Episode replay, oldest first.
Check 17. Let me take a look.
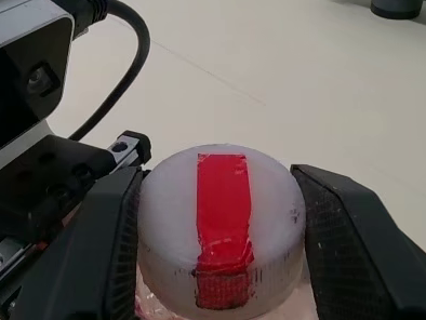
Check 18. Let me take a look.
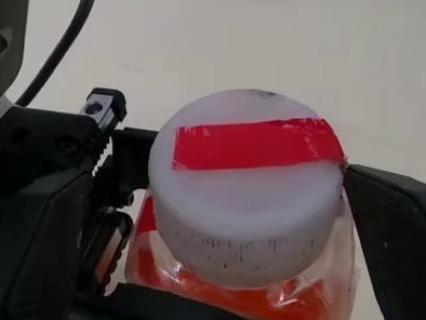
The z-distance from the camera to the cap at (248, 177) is 9.3 centimetres.
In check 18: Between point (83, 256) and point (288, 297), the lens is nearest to point (288, 297).
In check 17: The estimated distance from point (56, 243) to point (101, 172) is 8.4 centimetres.
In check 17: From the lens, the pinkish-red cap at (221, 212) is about 8.7 centimetres away.
